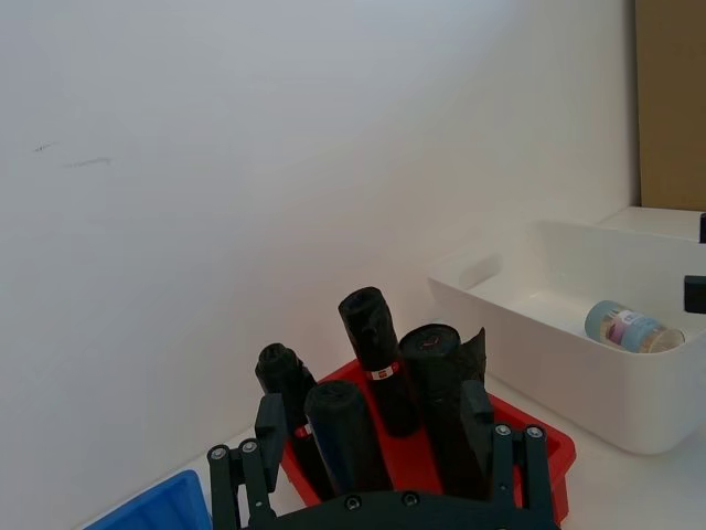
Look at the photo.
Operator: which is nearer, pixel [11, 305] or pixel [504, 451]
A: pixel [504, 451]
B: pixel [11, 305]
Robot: A
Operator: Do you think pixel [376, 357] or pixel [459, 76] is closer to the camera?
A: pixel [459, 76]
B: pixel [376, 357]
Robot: B
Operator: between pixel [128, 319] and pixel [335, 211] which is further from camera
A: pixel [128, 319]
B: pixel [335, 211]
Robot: B
